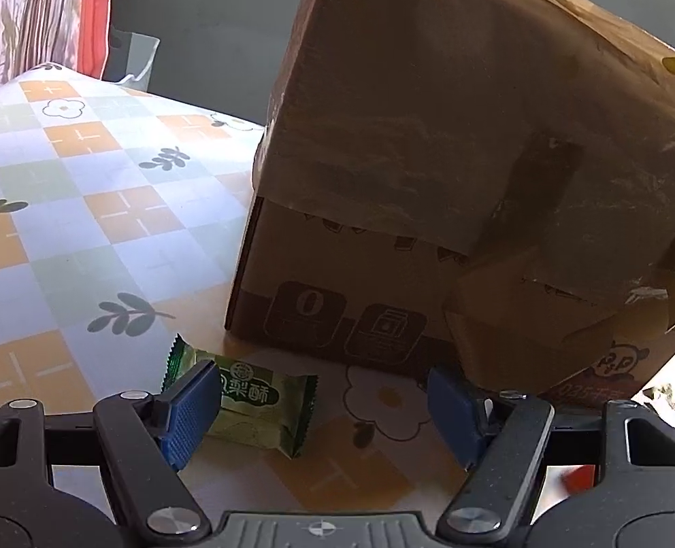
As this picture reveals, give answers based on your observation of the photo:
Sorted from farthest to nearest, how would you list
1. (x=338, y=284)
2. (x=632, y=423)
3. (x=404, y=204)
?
(x=338, y=284) → (x=404, y=204) → (x=632, y=423)

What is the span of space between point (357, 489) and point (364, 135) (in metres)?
0.163

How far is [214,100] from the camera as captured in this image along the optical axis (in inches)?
57.26

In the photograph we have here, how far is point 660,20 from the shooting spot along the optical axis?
1.351 metres

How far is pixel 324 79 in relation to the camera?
183mm

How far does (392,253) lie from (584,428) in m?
0.152

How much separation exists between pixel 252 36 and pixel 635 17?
1.274m

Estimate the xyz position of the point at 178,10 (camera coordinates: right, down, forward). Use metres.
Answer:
(-0.445, -0.739, 1.246)

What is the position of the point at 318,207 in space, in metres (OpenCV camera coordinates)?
(-0.008, -0.029, 0.218)

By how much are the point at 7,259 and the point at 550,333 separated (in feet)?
1.010

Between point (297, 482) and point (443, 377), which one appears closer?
point (443, 377)

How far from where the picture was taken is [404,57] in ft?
0.574

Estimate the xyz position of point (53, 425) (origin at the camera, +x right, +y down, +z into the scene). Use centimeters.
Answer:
(-5.6, 3.1, 8.7)

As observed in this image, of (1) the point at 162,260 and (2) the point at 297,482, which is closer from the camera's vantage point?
(2) the point at 297,482

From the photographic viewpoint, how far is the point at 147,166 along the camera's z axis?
0.374 m

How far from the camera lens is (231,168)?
408 millimetres

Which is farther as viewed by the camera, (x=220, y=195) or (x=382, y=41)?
(x=220, y=195)

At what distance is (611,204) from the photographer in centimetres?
21.2

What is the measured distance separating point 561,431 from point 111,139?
1.316 feet

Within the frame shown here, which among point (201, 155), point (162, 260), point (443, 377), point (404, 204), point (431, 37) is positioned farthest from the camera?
point (201, 155)

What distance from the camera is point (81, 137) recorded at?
0.375 m

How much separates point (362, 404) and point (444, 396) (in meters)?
0.154

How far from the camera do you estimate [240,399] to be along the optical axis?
23.0 centimetres
